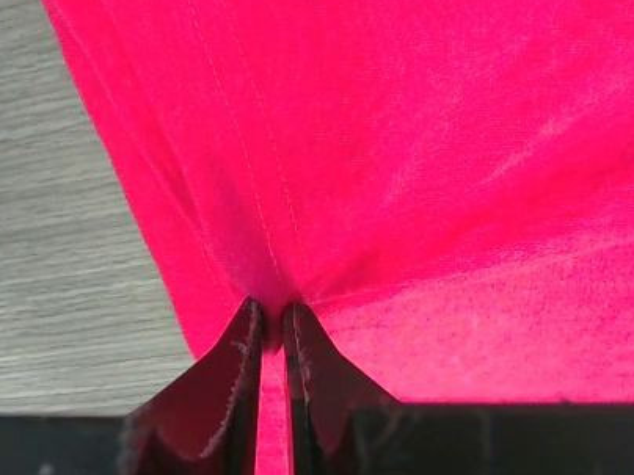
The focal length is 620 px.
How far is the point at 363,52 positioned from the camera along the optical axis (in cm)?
12.2

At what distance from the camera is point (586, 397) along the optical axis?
0.175 metres

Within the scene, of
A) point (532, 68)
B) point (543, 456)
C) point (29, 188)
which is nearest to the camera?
point (543, 456)

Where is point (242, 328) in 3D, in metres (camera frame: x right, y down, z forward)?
(-0.015, 0.018, 0.123)

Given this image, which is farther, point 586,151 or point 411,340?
point 411,340

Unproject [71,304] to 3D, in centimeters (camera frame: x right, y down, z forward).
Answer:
(-6.9, 1.9, 17.1)

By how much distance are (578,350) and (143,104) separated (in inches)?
4.98

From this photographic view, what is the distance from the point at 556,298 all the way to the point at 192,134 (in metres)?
0.097

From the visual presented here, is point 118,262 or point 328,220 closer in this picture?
point 328,220

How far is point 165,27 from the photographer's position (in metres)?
0.121

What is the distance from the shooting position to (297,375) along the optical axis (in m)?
0.098

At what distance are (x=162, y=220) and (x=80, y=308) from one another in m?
0.043

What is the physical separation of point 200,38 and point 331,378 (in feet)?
0.236

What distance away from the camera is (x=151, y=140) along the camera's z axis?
0.444ft

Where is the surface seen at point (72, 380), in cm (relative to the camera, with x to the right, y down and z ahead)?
(-7.6, 4.4, 18.8)

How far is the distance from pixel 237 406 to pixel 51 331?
0.375ft

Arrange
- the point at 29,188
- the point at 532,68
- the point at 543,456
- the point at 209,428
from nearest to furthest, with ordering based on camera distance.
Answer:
the point at 543,456 → the point at 209,428 → the point at 532,68 → the point at 29,188

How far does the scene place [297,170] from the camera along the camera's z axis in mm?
135

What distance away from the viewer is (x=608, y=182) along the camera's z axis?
0.445ft

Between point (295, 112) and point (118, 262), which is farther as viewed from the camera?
point (118, 262)

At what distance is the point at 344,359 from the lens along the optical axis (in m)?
0.105

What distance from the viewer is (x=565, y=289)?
0.506 ft

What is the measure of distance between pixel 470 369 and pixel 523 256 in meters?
0.041
